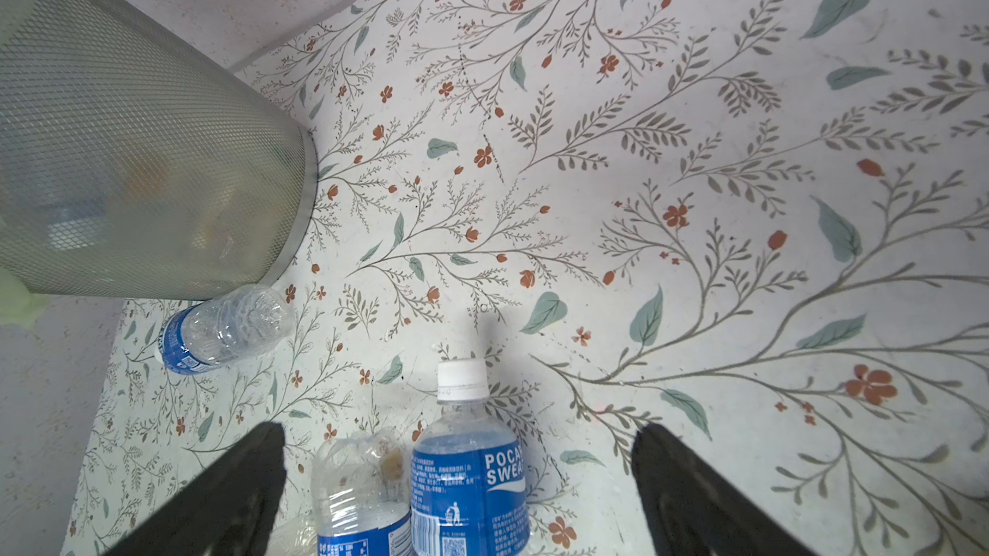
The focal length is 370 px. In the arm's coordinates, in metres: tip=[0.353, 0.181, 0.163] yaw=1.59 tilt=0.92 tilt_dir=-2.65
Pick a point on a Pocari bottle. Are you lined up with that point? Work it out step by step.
Pocari bottle: at (471, 527)
Going straight down, the gripper lands at: (592, 406)
Offset right in the picture ≈ -0.051 m
Offset up in the picture ≈ -0.050 m
Picture right, in the arm's axes = (cos(yaw), sin(yaw)) = (cos(1.59), sin(1.59)) = (-0.019, 1.000)
Picture up, in the arm's axes = (-sin(yaw), cos(yaw)) = (-1.000, -0.019)
Move = offset right × picture right + offset up × picture up = -0.051 × (-0.019, 1.000) + (-0.050) × (-1.000, -0.019) = (0.051, -0.050) m
Target = tip + move = (0.353, 0.181) + (0.051, -0.050) = (0.404, 0.131) m
Length of the move = √(0.051² + (-0.050)²) = 0.071 m
Lined up (within 0.02 m)? 0.071 ≥ 0.02, so no
